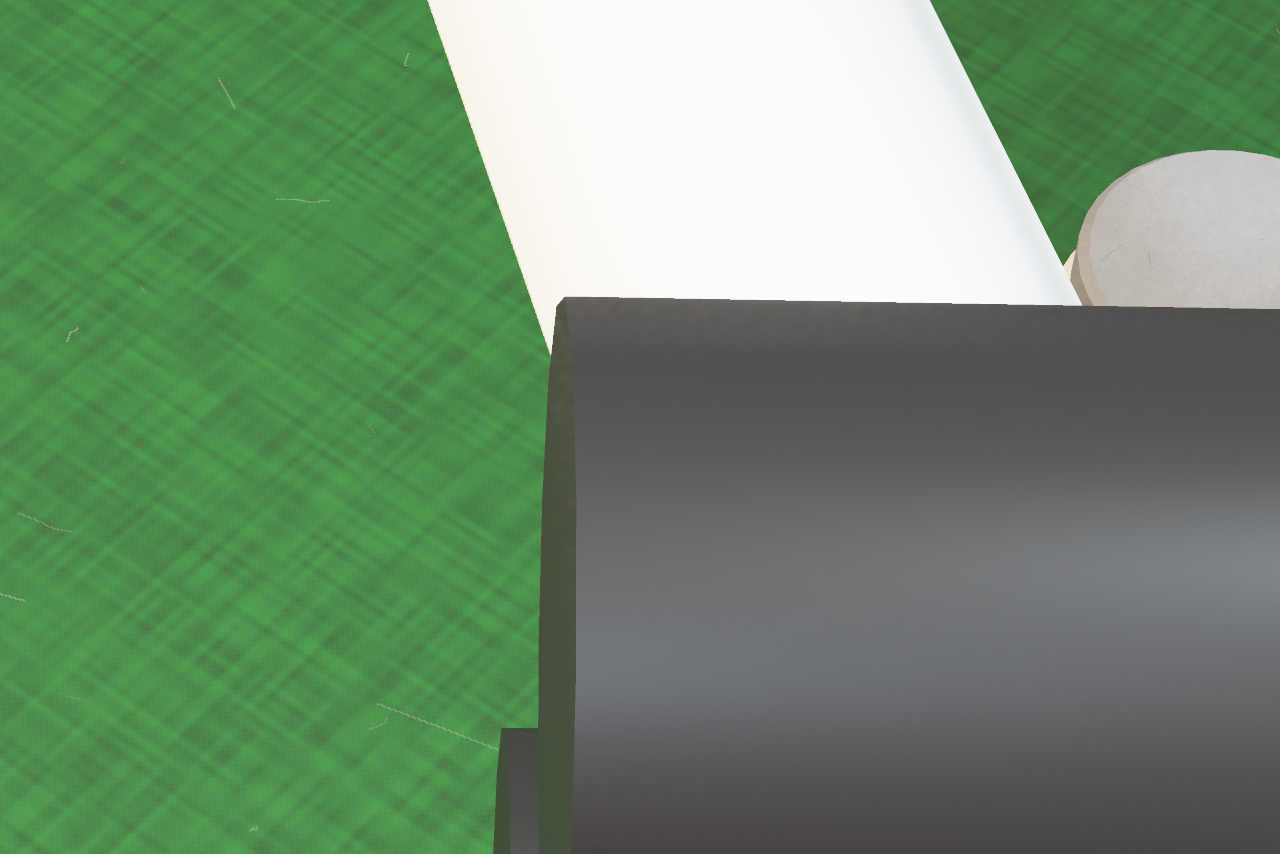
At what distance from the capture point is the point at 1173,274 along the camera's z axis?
733 mm

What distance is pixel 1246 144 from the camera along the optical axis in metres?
0.952

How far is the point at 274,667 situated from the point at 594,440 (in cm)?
42.2

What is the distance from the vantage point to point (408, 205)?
0.920 m

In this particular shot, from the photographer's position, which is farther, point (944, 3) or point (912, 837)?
point (944, 3)

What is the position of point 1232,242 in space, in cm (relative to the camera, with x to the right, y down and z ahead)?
(11.5, -3.6, 73.9)

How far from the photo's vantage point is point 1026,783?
1.346 ft

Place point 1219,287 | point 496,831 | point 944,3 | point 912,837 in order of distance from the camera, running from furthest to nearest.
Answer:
1. point 944,3
2. point 1219,287
3. point 496,831
4. point 912,837

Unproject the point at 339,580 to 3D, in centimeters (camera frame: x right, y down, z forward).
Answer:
(-6.6, 3.4, 84.3)

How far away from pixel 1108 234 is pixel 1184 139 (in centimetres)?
22.1

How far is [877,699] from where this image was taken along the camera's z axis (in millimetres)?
407

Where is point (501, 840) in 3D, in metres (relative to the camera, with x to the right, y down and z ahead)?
(-0.022, 0.065, 0.604)

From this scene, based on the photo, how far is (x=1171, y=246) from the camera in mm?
737

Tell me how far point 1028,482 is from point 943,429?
0.037 feet

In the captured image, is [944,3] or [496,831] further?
[944,3]

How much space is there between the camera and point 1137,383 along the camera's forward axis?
1.394 ft

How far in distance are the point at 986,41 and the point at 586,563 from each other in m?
0.582

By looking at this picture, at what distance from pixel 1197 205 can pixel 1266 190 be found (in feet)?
0.049

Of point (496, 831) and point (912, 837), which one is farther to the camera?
point (496, 831)

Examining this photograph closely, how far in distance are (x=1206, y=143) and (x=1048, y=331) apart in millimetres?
528

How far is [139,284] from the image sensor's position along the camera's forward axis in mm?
897

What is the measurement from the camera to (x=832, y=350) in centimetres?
42.8

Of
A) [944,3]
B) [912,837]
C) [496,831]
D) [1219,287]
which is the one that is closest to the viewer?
[912,837]
